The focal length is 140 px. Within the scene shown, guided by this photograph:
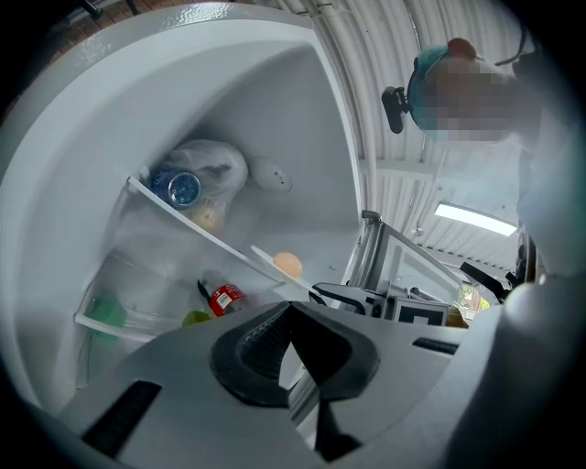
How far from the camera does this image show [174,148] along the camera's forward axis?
0.207m

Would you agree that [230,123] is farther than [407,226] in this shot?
No

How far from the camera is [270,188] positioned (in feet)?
1.214

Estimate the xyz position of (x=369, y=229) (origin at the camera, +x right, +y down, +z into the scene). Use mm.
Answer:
(222, -14, 368)

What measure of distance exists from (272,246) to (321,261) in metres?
0.187

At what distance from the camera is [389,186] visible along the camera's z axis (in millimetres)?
1673

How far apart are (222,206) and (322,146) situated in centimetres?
29.2

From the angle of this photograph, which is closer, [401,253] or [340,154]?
[340,154]

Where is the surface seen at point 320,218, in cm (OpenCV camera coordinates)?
(8.6, -4.8, 40.8)

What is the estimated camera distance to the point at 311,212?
403 mm

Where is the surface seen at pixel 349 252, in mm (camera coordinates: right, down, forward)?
(154, 49, 355)

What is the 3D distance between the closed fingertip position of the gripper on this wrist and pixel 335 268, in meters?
0.263

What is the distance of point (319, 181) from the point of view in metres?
0.284

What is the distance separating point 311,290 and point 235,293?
9.72 inches

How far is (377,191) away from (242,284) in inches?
87.40

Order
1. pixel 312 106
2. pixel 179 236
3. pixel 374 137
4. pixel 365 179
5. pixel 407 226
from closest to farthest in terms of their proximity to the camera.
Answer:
pixel 312 106 → pixel 179 236 → pixel 374 137 → pixel 365 179 → pixel 407 226

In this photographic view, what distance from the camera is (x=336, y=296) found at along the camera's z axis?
186mm

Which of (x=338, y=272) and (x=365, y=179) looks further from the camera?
(x=365, y=179)

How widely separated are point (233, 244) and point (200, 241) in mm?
130

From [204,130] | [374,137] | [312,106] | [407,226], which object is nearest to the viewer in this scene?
[312,106]

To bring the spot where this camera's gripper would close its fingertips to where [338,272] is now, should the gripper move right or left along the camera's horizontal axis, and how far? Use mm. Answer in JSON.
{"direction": "right", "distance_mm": 111}

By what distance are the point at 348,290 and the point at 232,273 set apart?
44.3 cm

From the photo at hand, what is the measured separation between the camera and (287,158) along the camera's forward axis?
0.261 m

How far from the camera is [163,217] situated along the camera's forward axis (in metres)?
0.311

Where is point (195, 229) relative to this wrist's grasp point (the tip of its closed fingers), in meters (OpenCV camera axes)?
(-0.144, -0.060, 0.062)

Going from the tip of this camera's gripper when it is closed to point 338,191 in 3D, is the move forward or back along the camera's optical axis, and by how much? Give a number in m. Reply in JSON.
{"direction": "forward", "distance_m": 0.175}

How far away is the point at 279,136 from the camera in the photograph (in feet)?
0.721
